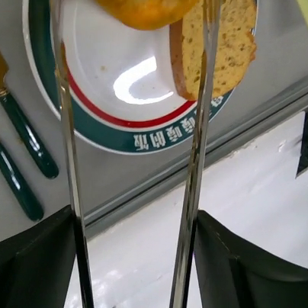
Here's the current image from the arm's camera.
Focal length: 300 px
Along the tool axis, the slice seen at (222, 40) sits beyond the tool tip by 17 cm.
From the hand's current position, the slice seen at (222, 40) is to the right.
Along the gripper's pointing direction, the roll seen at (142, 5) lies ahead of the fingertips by 13 cm.
